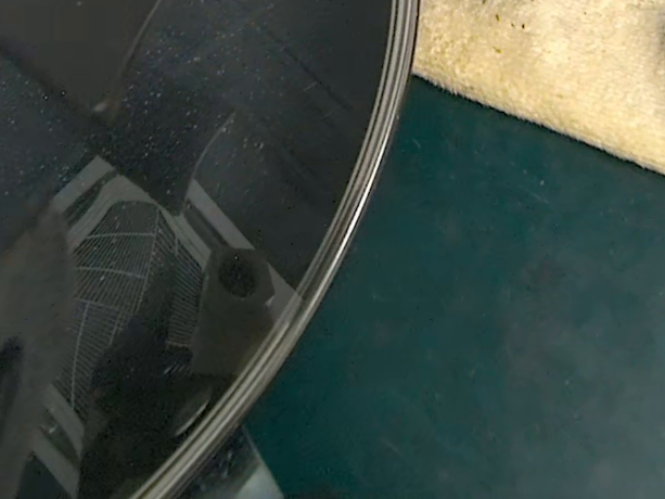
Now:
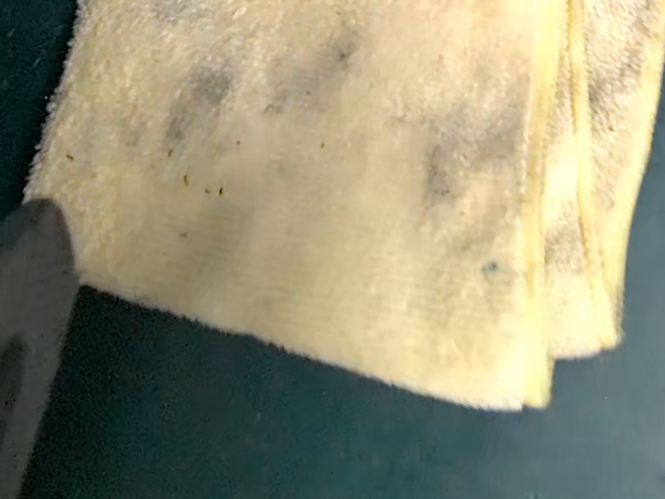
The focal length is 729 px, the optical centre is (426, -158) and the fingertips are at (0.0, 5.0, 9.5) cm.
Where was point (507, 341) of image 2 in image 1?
out of view
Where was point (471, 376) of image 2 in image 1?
out of view
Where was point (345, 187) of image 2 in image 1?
[603, 39]
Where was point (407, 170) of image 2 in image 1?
[645, 36]
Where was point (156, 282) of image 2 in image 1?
[482, 76]
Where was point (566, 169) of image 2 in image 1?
out of view
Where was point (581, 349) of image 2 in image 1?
out of view
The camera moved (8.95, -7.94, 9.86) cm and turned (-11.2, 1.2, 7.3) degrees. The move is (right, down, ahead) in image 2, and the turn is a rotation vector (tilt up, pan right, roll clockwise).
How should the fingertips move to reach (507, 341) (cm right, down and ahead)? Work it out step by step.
In image 1: out of view, so can't triangulate
Depth ≈ 17.5 cm
Right of the camera ≈ 1.9 cm
Down from the camera ≈ 11.3 cm
Offset = (right, down, depth) - fingertips = (1.9, 11.3, 17.5) - (0.0, 5.0, 9.5) = (1.9, 6.3, 8.0) cm
Between the fingers? no
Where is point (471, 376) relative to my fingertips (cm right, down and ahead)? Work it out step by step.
In image 1: out of view, so can't triangulate
Depth ≈ 17.5 cm
Right of the camera ≈ 1.1 cm
Down from the camera ≈ 12.1 cm
Offset = (right, down, depth) - fingertips = (1.1, 12.1, 17.5) - (0.0, 5.0, 9.5) = (1.1, 7.1, 8.0) cm
Between the fingers? no
